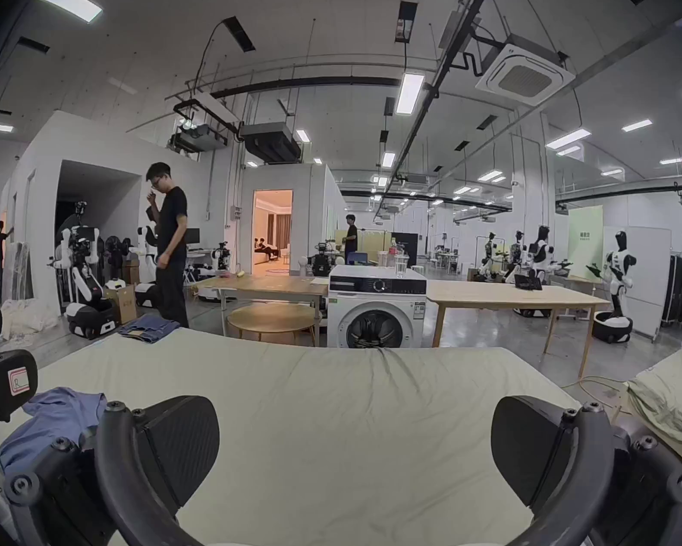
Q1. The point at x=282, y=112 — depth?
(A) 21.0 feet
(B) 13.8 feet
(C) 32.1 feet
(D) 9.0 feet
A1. A

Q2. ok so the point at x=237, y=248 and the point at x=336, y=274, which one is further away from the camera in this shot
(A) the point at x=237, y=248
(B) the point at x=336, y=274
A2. A

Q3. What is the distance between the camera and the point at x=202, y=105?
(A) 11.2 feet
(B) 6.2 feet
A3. A

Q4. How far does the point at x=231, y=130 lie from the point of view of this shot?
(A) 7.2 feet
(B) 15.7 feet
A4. B

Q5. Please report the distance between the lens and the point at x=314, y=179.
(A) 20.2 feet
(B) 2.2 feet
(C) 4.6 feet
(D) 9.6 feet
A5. A

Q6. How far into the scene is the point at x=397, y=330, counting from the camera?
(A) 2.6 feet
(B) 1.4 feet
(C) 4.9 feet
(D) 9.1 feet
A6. C

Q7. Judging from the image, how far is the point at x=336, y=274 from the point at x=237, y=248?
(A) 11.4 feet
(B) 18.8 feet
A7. B

